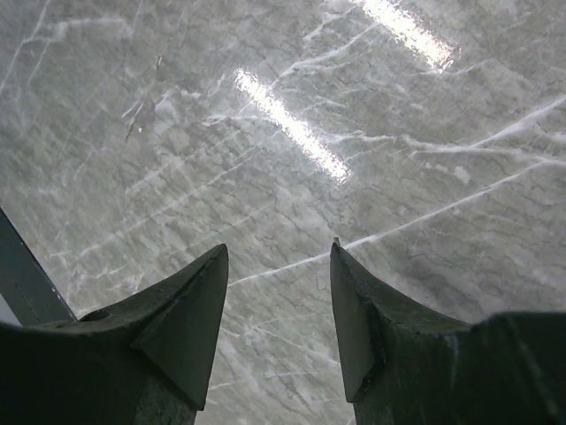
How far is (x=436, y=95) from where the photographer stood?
16.5 centimetres

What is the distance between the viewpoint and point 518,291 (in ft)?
0.544

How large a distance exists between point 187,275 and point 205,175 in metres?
0.151

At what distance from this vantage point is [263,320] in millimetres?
252

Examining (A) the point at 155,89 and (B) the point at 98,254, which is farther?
(B) the point at 98,254

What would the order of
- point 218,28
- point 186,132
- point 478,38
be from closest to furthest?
point 478,38, point 218,28, point 186,132

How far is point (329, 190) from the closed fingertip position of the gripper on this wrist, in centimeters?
6.8

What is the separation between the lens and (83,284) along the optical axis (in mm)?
370

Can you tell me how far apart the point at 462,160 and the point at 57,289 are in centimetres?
44.3

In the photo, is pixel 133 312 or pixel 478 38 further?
pixel 478 38

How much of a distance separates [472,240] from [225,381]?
224 millimetres

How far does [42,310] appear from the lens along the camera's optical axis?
0.426 m

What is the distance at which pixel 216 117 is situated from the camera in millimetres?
233

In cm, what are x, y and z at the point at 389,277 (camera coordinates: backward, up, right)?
(-19.7, -3.8, 5.6)

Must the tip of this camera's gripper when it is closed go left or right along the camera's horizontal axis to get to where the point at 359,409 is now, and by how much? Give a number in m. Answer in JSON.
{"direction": "right", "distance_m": 0.023}

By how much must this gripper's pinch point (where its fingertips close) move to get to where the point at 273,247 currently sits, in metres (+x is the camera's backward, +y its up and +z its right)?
(-0.083, -0.006, -0.005)

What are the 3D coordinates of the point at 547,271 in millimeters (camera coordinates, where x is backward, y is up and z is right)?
(-158, -28, 118)

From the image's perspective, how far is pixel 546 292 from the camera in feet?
0.525

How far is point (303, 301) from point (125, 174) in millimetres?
185

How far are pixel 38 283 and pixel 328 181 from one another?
40.8 cm

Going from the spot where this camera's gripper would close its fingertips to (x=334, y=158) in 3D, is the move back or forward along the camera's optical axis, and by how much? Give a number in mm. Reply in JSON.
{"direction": "forward", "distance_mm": 48}

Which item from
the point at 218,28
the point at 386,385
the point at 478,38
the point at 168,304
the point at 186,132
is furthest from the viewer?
the point at 186,132

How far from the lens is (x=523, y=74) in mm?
147

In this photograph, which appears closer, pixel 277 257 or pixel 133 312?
pixel 133 312

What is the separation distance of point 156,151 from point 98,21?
11.3 cm

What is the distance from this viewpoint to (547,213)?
0.503ft

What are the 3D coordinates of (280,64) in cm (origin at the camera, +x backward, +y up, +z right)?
(-20.1, 8.5, -0.5)
